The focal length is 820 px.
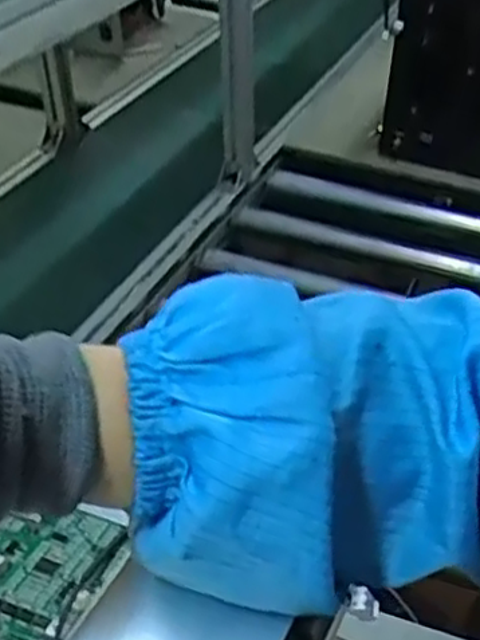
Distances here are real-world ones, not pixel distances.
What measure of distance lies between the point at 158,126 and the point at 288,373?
139.7cm

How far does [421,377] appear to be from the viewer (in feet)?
0.933

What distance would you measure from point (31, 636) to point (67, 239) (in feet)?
4.232

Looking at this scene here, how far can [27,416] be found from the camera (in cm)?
25.1

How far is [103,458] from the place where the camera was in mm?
269

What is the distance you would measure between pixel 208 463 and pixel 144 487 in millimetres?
31

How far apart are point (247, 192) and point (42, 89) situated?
433 millimetres

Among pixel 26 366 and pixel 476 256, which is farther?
pixel 476 256

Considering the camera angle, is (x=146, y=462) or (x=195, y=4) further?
(x=195, y=4)

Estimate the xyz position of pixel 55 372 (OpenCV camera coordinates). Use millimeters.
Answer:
(-55, 17, 259)

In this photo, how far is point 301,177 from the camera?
149.0 cm

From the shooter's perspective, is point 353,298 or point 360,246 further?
point 360,246

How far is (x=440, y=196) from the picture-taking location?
4.834 feet

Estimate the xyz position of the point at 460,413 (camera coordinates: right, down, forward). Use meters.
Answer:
(0.078, 0.033, 0.284)

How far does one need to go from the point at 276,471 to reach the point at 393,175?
1335mm

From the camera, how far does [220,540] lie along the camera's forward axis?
256mm

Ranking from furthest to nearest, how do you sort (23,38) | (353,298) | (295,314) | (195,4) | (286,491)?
(195,4) > (23,38) > (353,298) > (295,314) > (286,491)

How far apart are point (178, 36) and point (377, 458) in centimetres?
177.5

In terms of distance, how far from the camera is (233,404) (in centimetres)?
26.3

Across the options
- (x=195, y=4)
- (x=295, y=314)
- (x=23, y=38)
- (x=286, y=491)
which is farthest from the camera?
(x=195, y=4)

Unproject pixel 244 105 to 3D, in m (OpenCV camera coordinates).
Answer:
(0.014, -0.339, 1.445)

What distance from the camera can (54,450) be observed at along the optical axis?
0.259 meters

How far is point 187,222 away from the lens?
4.380ft
